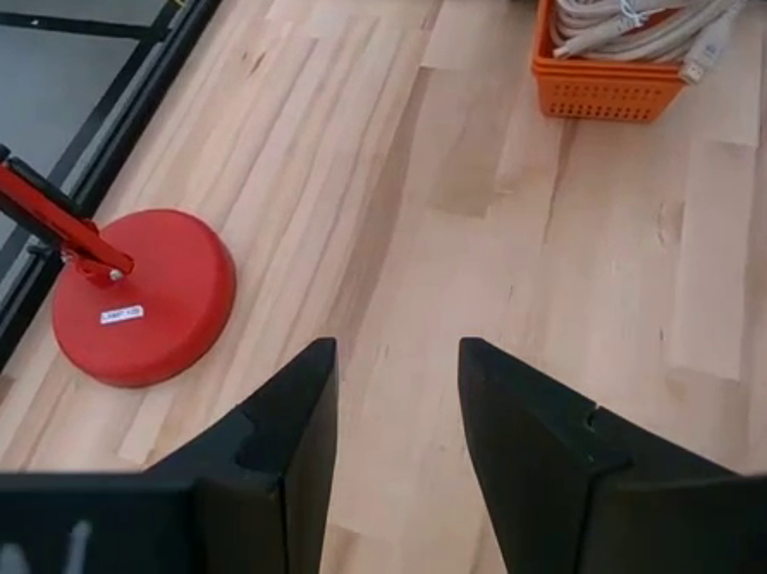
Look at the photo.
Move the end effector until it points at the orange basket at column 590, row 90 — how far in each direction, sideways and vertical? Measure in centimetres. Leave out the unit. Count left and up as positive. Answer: [-17.0, 4.0]
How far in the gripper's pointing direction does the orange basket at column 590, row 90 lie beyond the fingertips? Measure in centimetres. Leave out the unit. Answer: 34.6
